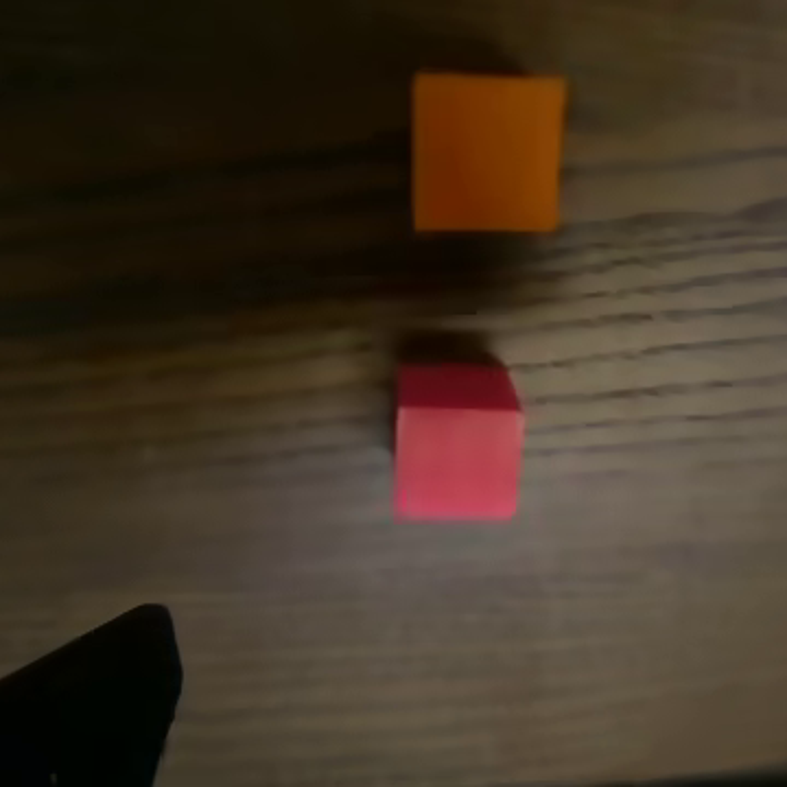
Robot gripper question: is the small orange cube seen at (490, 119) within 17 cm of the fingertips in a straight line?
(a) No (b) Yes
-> b
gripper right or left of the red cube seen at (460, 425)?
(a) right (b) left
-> a
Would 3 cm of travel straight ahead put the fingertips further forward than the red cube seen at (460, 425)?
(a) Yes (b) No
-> b
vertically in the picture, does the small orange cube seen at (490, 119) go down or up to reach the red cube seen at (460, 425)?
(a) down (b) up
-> a
